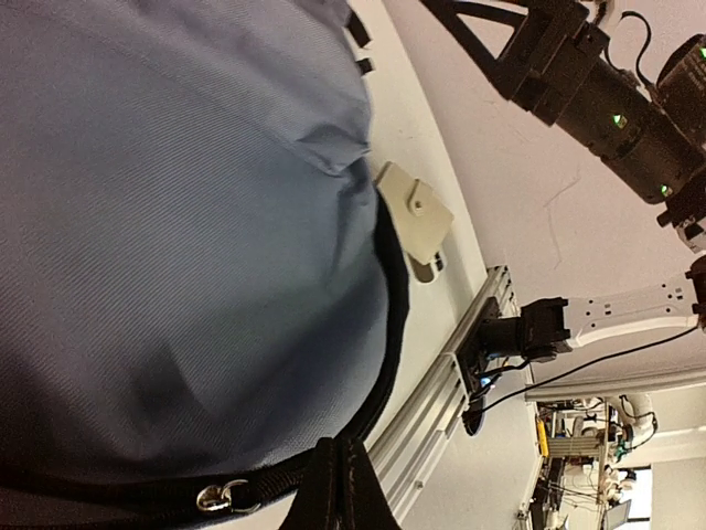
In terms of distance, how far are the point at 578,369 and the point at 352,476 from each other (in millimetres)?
789

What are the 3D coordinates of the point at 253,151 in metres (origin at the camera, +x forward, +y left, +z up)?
(0.173, 0.044, 0.051)

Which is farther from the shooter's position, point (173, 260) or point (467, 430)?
point (467, 430)

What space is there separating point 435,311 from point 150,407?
422 millimetres

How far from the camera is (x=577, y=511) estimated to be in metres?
1.951

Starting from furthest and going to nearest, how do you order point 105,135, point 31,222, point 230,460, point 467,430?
point 467,430 → point 230,460 → point 105,135 → point 31,222

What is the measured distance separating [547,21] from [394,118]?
0.389m

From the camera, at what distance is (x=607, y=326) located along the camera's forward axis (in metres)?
0.410

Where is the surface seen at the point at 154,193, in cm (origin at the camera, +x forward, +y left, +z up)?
(13.2, 7.3, 2.5)

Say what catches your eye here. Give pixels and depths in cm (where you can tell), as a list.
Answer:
- pouch (417,210): 42.2 cm
- metal zipper ring (221,494)

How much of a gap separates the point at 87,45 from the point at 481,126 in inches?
25.14

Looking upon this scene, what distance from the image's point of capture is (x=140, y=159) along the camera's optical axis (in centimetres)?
12.9

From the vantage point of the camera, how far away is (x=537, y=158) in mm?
586

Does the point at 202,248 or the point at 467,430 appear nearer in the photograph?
the point at 202,248

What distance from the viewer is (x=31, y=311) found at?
9.3 centimetres

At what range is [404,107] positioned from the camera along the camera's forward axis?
552 mm

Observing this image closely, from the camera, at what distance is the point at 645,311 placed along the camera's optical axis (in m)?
0.374

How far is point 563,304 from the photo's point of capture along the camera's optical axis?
18.31 inches
